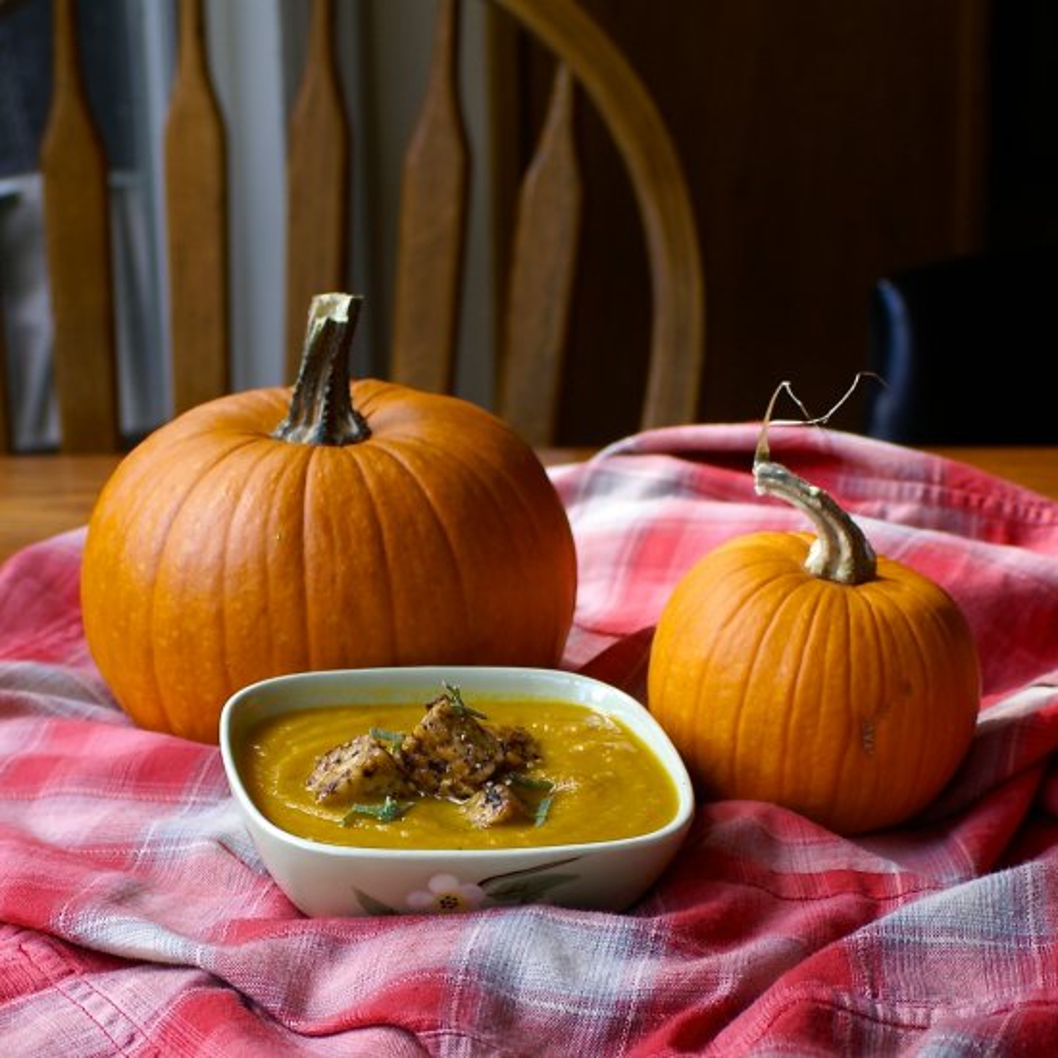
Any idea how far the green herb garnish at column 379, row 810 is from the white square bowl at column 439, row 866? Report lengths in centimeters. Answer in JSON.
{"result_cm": 3.5}
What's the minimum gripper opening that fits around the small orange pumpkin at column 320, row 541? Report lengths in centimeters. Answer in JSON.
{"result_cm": 18.2}
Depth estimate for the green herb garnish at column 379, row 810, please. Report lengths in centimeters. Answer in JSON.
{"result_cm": 82.4}
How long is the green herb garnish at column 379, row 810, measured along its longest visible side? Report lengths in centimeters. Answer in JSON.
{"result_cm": 2.3}
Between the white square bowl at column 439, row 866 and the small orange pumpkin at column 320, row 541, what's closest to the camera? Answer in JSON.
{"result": "white square bowl"}
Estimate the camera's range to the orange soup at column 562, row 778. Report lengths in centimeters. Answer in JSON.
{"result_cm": 86.0}
